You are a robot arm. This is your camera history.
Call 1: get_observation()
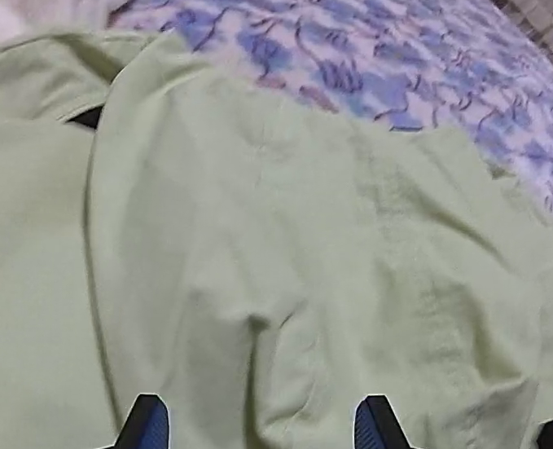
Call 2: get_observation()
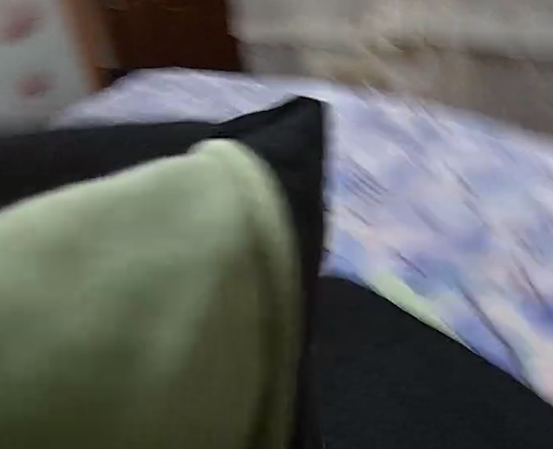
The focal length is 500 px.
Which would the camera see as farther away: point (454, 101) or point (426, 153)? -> Point (454, 101).
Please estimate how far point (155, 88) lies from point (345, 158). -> 78.1 centimeters.
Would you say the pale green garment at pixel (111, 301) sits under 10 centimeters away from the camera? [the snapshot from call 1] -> No.
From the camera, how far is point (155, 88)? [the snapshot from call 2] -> 115.6 centimeters.
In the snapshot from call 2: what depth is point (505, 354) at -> 25.7 centimeters.
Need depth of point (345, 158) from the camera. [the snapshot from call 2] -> 51.3 centimeters.
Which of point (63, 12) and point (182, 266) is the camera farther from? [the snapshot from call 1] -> Point (63, 12).
